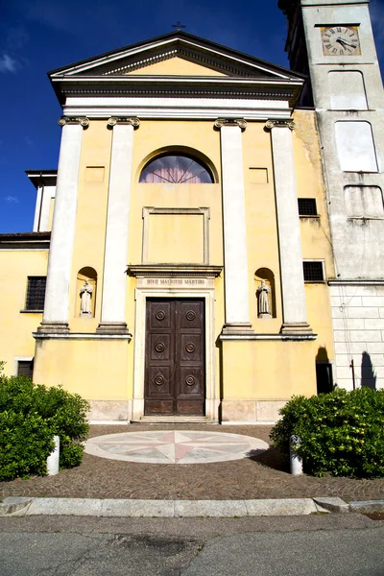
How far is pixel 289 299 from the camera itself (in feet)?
42.3

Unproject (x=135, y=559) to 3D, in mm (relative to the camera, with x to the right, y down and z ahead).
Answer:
(-480, 2319, 3418)

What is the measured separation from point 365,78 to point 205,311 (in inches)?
499

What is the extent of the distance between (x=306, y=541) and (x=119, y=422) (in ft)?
28.5

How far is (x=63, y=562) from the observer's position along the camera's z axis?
335cm

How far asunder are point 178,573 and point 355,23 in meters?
22.2

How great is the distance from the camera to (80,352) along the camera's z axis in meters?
12.2

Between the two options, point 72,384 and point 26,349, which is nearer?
point 72,384

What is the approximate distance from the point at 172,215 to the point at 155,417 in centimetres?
661

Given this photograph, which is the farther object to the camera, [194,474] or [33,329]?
[33,329]

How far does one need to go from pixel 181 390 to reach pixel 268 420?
2752mm

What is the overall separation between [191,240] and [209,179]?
262 cm

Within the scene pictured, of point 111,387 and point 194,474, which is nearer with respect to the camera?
point 194,474

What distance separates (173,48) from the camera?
15141mm

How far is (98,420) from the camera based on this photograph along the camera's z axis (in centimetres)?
1168

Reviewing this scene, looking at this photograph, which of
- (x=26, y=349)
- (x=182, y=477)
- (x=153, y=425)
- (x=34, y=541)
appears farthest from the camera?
(x=26, y=349)

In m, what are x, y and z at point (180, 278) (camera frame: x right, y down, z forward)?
(-0.36, -0.30, 13.09)

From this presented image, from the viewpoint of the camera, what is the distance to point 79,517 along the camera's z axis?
14.4ft

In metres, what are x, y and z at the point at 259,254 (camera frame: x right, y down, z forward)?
(2.27, -1.11, 13.42)

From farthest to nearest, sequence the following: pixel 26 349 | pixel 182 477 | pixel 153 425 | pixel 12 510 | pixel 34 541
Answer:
1. pixel 26 349
2. pixel 153 425
3. pixel 182 477
4. pixel 12 510
5. pixel 34 541

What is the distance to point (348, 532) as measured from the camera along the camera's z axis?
3.98 m

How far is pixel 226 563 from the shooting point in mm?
3354

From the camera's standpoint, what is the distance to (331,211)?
49.4ft
